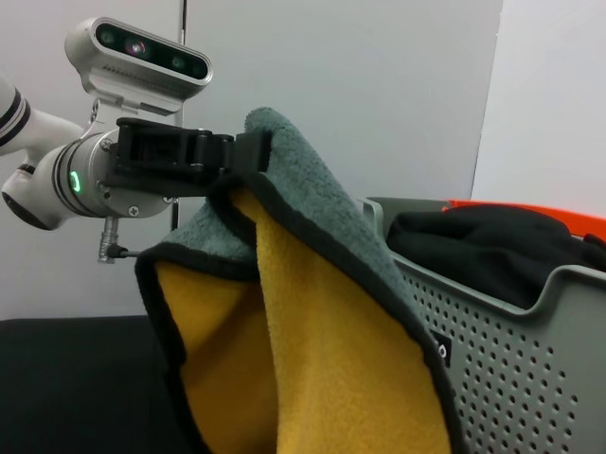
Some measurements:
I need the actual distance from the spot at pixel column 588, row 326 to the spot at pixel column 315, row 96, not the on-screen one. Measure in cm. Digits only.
47.5
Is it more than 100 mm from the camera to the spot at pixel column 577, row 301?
Yep
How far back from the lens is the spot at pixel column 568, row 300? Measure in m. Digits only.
0.328
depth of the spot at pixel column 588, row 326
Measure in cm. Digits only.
31.9
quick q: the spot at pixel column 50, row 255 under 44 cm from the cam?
Nope
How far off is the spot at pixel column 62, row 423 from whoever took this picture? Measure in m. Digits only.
0.460
